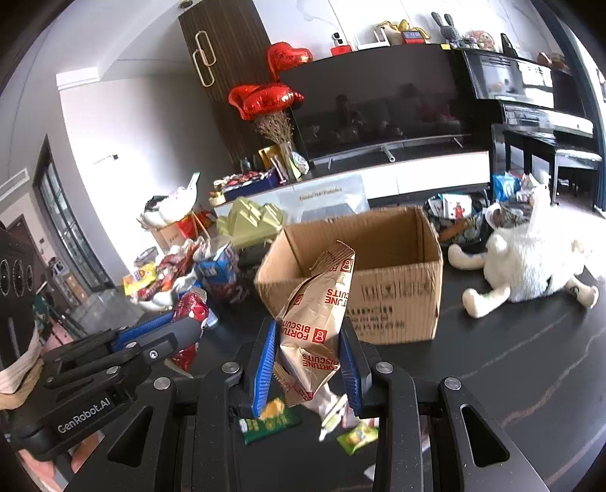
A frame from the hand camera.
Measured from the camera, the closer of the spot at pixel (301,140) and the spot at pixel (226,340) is the spot at pixel (226,340).
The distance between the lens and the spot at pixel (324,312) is 10.5 cm.
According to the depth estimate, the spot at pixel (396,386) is 6.5 cm from the camera.
